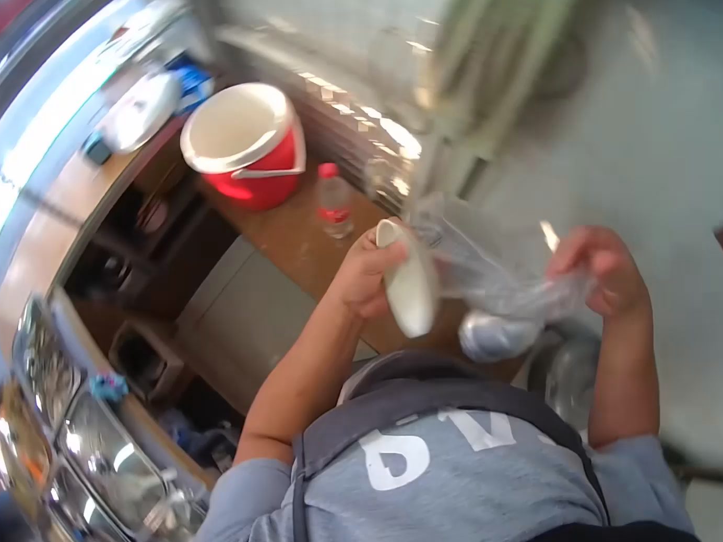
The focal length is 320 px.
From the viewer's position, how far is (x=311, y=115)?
805 mm

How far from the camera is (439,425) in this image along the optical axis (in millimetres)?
183

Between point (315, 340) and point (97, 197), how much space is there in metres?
0.893

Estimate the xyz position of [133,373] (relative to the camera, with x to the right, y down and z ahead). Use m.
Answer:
(-0.760, 0.325, 0.826)

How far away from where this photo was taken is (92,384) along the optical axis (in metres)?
0.458

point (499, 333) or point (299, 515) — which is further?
point (499, 333)

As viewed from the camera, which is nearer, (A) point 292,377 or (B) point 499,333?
(A) point 292,377

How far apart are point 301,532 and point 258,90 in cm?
80.6

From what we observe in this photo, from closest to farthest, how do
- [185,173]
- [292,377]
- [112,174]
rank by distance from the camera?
[292,377] < [112,174] < [185,173]

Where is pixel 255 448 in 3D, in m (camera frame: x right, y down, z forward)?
(-0.115, 0.188, 0.292)

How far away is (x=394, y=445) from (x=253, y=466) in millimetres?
149

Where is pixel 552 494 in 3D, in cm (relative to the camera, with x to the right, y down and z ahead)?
(10.0, 11.4, 11.4)

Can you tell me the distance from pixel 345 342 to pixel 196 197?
0.966 metres

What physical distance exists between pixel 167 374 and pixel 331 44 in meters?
1.035

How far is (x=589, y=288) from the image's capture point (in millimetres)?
217

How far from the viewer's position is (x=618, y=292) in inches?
8.36

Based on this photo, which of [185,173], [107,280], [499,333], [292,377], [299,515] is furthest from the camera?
[185,173]

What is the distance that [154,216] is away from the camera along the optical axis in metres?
0.961

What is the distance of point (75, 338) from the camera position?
21.59 inches

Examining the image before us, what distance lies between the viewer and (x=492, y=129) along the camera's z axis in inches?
13.89

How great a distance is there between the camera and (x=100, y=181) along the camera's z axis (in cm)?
70.0

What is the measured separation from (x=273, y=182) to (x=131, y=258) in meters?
0.608

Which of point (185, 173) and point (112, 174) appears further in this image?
point (185, 173)
